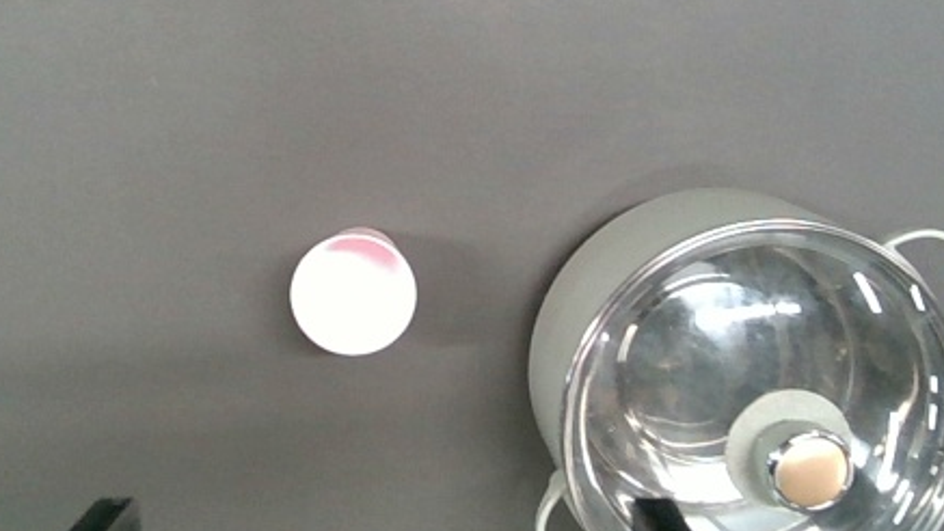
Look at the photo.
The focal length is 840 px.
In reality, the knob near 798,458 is 4.0 cm wide.
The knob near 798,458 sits 42.0 cm from the camera.
